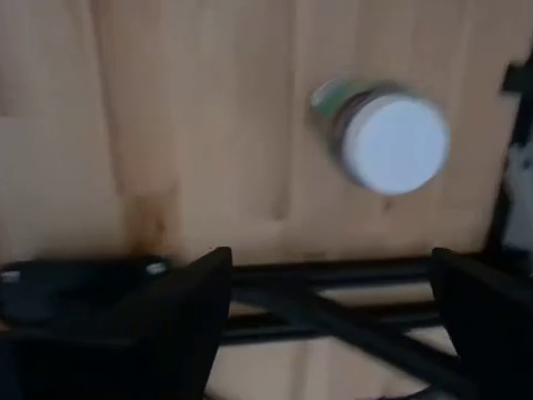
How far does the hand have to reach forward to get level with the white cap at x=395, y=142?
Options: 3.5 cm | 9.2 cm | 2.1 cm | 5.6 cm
9.2 cm
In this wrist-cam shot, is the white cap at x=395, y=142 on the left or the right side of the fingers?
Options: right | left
right
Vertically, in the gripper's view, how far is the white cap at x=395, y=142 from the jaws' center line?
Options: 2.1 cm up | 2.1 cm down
2.1 cm up
